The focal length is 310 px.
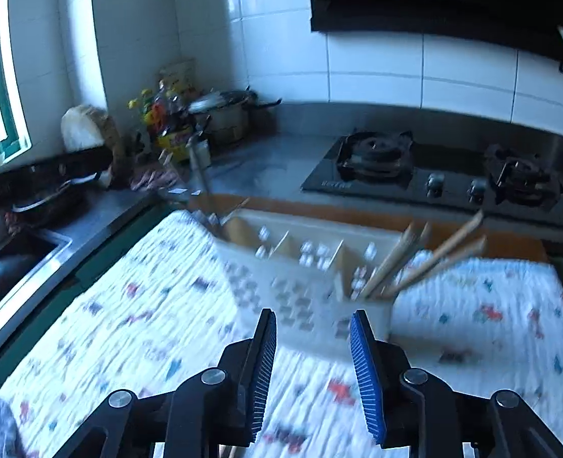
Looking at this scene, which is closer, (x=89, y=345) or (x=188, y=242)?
(x=89, y=345)

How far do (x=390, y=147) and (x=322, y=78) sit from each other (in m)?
0.42

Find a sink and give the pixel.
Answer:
[23, 251]

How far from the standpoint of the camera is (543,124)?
2.463 ft

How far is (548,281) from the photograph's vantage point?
1.201 ft

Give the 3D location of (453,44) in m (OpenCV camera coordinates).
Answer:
(0.540, -0.612, 0.771)

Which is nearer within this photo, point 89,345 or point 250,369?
point 250,369

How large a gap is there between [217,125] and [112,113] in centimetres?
39.9

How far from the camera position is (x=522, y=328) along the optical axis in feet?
1.03

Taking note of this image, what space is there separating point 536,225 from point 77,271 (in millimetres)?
1104

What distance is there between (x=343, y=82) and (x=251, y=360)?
3.638 feet

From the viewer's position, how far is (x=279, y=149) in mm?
1022

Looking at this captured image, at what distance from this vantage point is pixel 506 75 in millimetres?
738

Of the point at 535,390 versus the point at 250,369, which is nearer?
the point at 250,369

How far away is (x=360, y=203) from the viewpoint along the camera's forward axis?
0.68 meters

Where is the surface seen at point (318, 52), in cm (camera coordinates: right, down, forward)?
(11.8, -63.3, 98.5)

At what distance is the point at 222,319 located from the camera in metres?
0.42

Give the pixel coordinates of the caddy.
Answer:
[306,287]

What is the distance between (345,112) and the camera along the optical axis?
3.440 ft
